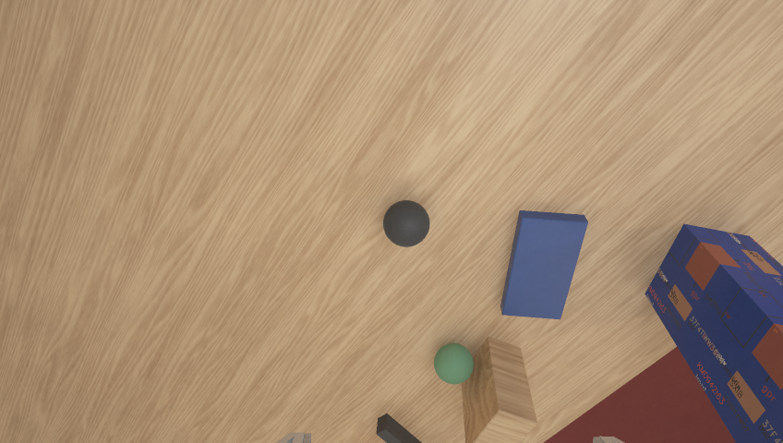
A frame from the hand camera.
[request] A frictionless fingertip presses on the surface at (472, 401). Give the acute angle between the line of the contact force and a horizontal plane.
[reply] 0°
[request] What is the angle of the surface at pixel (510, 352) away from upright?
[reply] 0°
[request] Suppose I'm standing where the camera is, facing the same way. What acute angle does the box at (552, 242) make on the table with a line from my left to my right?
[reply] 88°
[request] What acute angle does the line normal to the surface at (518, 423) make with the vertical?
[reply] 1°
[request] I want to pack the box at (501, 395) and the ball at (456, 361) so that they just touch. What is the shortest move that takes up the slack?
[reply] 0.4 cm
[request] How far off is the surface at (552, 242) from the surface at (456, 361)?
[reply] 15.0 cm
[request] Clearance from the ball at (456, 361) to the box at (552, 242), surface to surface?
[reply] 5.4 cm
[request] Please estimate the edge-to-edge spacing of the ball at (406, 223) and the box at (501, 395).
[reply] 14.4 cm
